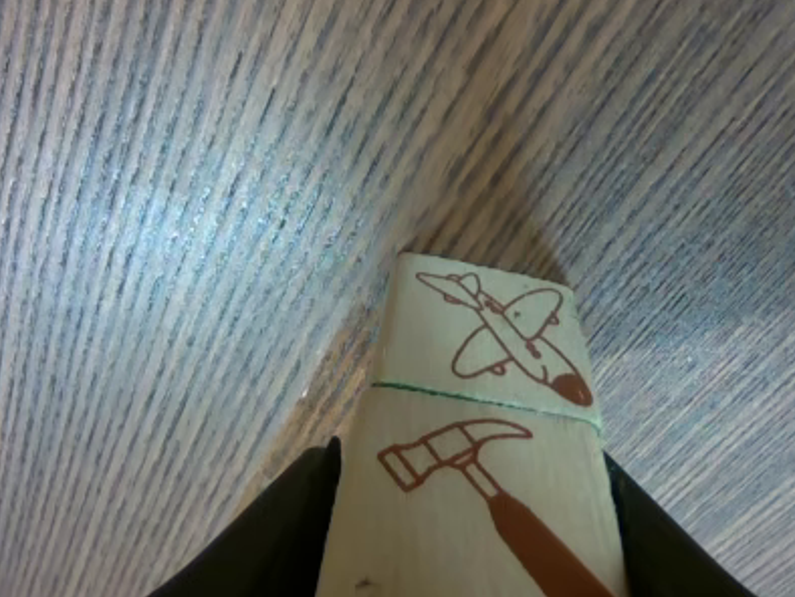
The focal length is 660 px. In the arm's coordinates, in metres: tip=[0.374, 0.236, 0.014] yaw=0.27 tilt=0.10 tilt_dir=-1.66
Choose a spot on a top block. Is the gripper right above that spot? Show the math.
Top block: at (483, 335)
Spot straight below the gripper: (460, 364)
Error right in the picture: about 0.004 m
Error up in the picture: about 0.022 m
Picture right, in the arm's axes = (cos(yaw), sin(yaw)) = (cos(0.27), sin(0.27)) = (0.964, 0.267)
Picture up, in the arm's axes = (-sin(yaw), cos(yaw)) = (-0.267, 0.964)
Move = error right * picture right + error up * picture up = 0.004 * (0.964, 0.267) + 0.022 * (-0.267, 0.964) = (-0.002, 0.022) m
New position = tip + move = (0.374, 0.236) + (-0.002, 0.022) = (0.372, 0.258) m
Distance to move = sqrt((-0.002)^2 + 0.022^2) = 0.022 m
Lined up (within 0.02 m)? 0.022 >= 0.02, so no
